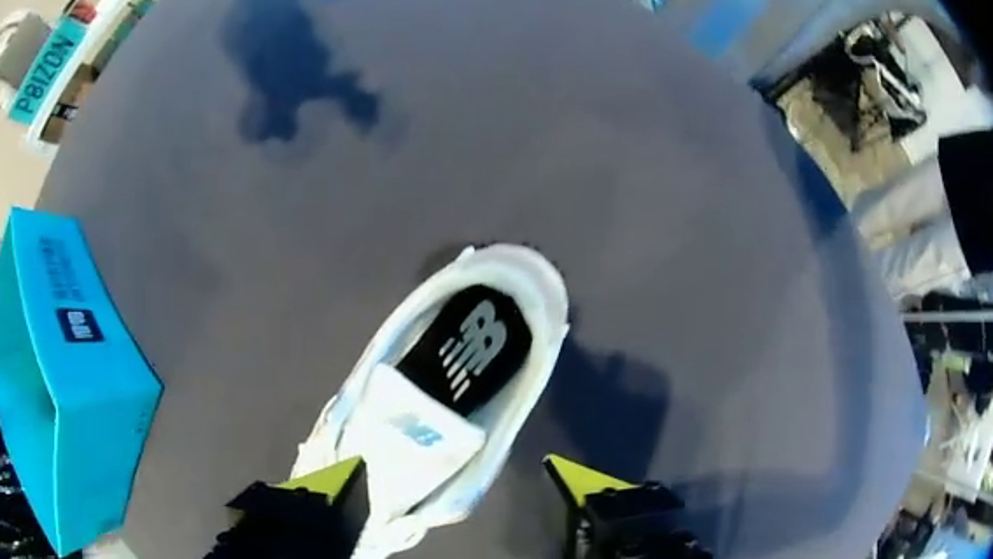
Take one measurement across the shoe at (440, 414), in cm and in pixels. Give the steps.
Physical size ≈ 8.9 cm
Edges: (360, 359), (504, 458)
Size in the image = √((504 − 360)² + (458 − 359)²) = 175 px
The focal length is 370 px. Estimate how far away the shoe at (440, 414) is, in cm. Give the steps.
Distance = focal length × physical size / size in the image = 370 × 8.9 / 175 = 18.8 cm
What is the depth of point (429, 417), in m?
0.177
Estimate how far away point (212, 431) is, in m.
0.290
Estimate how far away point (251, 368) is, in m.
0.286
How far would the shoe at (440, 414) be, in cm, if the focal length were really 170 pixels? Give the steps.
Distance = focal length × physical size / size in the image = 170 × 8.9 / 175 = 8.6 cm
